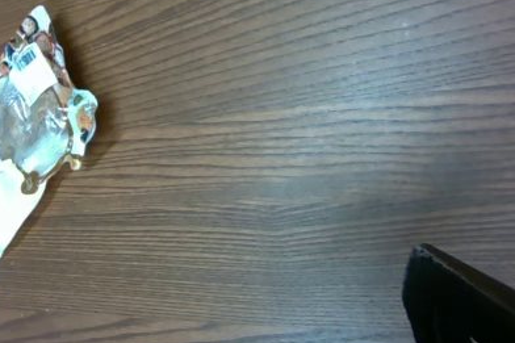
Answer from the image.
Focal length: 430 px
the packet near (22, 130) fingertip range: 34.3 cm
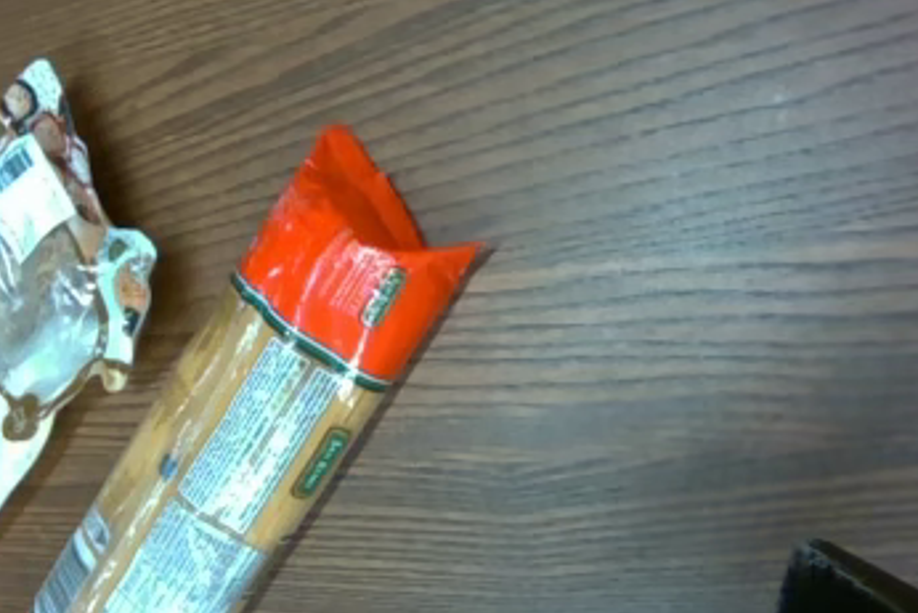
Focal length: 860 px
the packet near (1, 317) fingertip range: 34.6 cm
